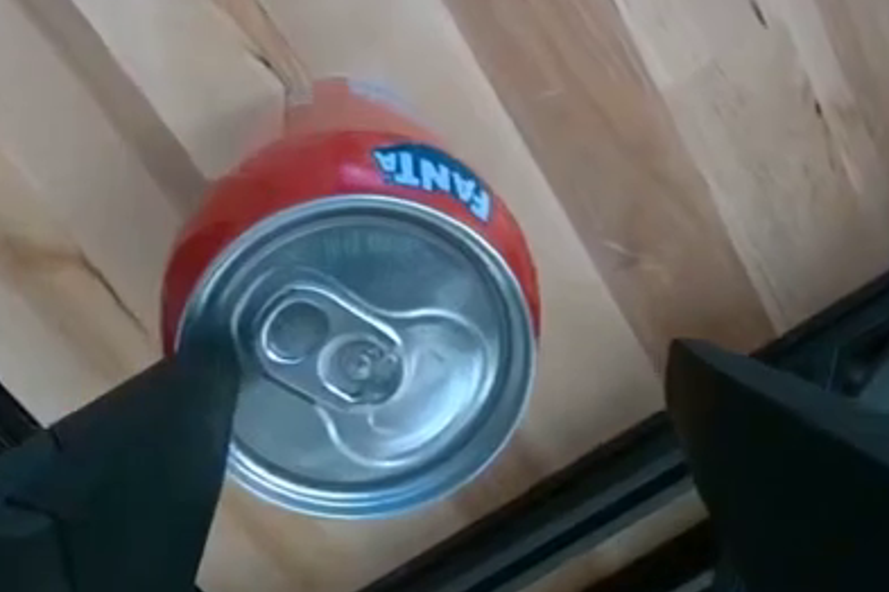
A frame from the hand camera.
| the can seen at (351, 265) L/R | left |
